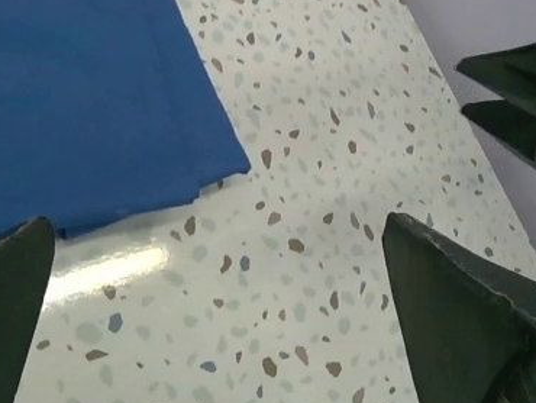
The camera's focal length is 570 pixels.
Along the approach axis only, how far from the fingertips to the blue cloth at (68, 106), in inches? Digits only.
10.0
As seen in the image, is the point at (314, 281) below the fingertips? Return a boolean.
true
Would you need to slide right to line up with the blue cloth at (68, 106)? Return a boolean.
false
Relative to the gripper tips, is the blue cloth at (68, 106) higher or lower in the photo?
higher
